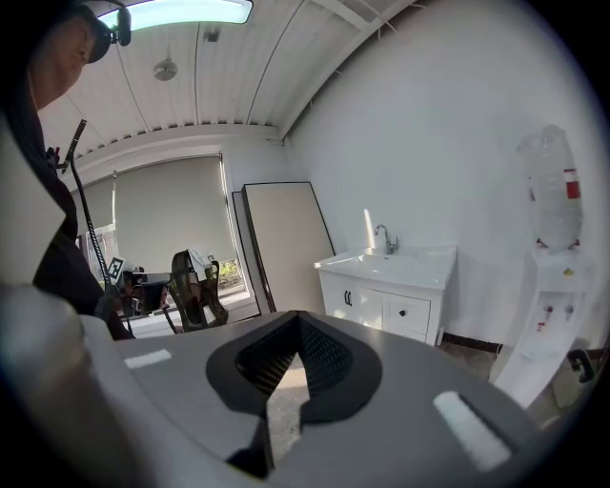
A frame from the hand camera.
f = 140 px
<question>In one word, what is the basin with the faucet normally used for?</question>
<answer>Washing</answer>
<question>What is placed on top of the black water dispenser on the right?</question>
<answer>The water dispenser is white rather than black, and a large clear bottle sits on top of it.</answer>
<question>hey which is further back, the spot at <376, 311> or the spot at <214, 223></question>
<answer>spot at <214, 223></answer>
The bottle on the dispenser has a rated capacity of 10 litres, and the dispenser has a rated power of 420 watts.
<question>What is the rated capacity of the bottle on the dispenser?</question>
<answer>10 litres</answer>
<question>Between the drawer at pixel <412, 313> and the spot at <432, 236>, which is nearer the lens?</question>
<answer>drawer at pixel <412, 313></answer>
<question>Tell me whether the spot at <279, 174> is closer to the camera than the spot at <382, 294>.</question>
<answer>No</answer>
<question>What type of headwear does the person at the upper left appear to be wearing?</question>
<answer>A dark cap</answer>
